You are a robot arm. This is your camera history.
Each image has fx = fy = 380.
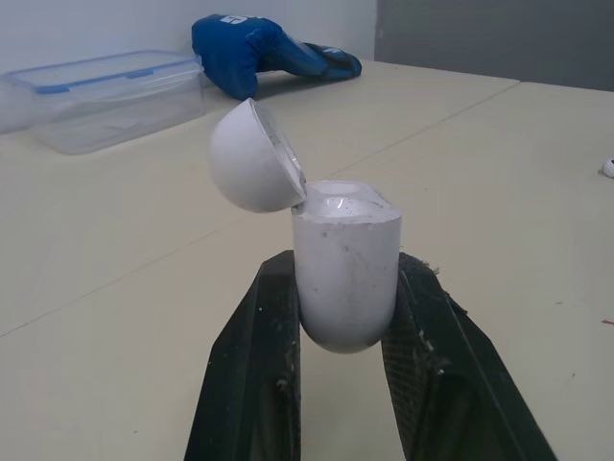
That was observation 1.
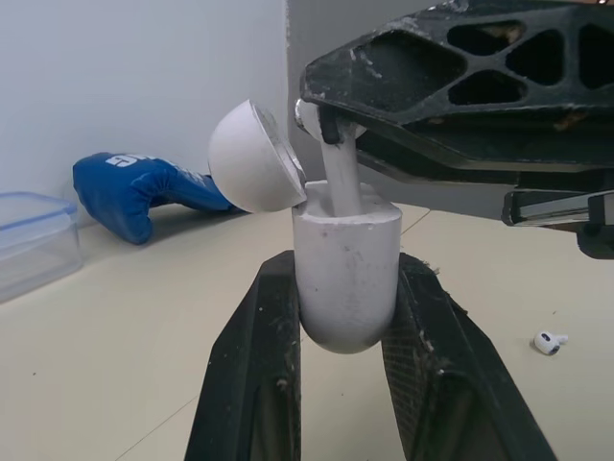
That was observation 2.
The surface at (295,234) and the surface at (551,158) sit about 1.9 inches from each other.
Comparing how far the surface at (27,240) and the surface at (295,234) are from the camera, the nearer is the surface at (295,234).
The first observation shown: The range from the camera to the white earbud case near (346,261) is 2.6 inches.
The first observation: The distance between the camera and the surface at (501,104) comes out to 21.0 inches.
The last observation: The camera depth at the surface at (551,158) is 2.5 inches.
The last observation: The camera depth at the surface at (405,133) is 2.5 inches.
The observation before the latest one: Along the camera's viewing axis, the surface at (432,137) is 16.9 inches out.
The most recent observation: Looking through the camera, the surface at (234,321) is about 2.6 inches away.
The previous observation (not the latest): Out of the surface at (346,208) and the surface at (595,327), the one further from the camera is the surface at (595,327).
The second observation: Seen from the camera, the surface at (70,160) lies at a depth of 21.3 inches.
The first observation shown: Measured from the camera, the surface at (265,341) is 2.4 inches away.
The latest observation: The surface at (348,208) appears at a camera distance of 2.8 inches.
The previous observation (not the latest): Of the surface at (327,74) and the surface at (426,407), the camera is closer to the surface at (426,407).
